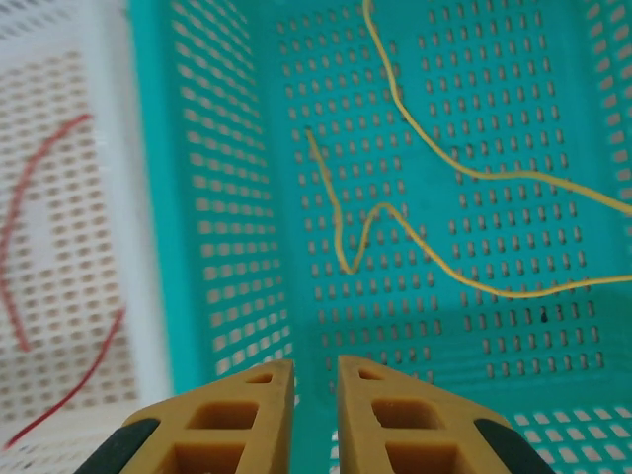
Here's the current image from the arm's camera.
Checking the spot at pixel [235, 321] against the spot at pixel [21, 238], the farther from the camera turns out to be the spot at pixel [21, 238].
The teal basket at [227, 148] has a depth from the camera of 8.2 inches.
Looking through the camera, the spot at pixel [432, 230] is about 9.6 inches away.
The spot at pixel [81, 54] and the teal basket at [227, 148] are 6.4 inches apart.
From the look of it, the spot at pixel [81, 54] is 11.0 inches from the camera.
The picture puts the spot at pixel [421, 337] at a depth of 9.6 inches.
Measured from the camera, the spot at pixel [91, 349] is 10.6 inches away.
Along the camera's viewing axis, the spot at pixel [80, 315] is 10.7 inches out.
